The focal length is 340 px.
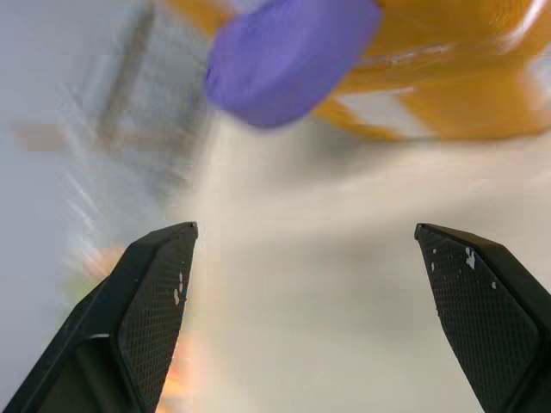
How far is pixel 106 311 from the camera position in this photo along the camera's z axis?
59 millimetres

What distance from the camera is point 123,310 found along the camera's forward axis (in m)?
0.060

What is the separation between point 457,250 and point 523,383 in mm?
30

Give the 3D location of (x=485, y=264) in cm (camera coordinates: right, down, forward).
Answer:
(4.4, 1.2, 7.1)

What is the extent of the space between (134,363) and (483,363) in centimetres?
7.1

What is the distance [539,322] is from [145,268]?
7.3cm

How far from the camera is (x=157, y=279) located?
0.072 metres

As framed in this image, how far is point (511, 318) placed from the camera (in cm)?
6.3

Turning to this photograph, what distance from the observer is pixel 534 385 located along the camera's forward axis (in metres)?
0.059

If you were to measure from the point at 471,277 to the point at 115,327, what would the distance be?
74mm

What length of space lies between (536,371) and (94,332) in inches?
3.00

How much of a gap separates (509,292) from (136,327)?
0.071 meters

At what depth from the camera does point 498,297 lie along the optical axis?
67mm

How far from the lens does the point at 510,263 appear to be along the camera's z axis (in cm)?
7.0

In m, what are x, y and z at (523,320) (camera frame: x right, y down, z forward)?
(0.045, 0.020, 0.060)

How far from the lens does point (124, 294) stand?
62 mm

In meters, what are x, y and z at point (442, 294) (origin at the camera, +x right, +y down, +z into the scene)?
(0.044, 0.023, 0.089)

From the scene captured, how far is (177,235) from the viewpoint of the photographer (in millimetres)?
86
